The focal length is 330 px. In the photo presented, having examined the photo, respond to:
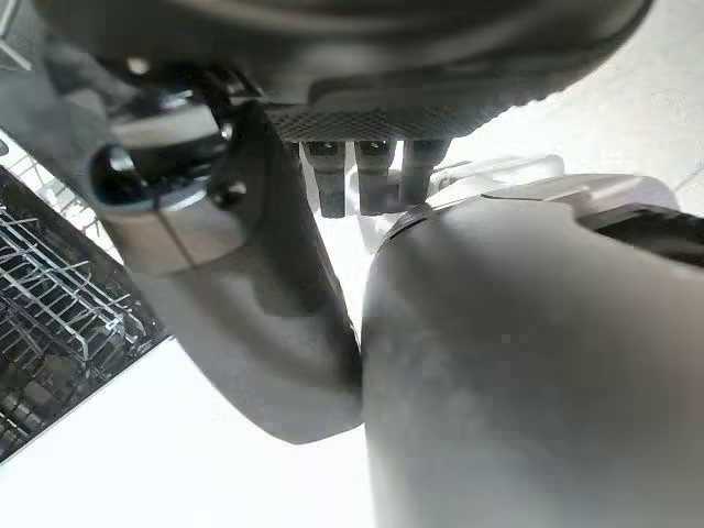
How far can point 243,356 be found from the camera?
65 millimetres

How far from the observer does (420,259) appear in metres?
0.092

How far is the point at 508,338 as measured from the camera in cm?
6.2

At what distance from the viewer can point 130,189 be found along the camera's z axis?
0.046 m

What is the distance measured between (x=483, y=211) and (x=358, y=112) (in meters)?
0.058

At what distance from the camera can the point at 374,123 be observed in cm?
6.7

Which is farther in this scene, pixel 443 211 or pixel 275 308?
pixel 443 211

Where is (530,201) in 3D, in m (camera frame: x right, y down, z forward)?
(0.055, -0.022, 0.102)

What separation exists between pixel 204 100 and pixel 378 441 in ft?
0.225

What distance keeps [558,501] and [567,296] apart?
3.4cm

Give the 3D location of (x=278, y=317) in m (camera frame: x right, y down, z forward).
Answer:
(-0.013, 0.008, 0.060)

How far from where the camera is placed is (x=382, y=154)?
12.9 centimetres

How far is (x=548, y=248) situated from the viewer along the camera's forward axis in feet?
0.244

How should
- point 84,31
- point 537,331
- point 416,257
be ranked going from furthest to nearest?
point 416,257, point 537,331, point 84,31

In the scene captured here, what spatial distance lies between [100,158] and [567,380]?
7.8 centimetres

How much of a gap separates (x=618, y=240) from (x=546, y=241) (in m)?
0.015

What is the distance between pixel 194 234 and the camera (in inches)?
1.86

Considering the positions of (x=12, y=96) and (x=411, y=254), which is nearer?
(x=12, y=96)

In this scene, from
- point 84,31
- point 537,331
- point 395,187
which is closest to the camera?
point 84,31

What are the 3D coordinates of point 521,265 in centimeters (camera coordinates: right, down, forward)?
(3.7, -0.2, 7.2)

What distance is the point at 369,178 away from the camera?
0.146 metres

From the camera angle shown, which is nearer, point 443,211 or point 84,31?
point 84,31
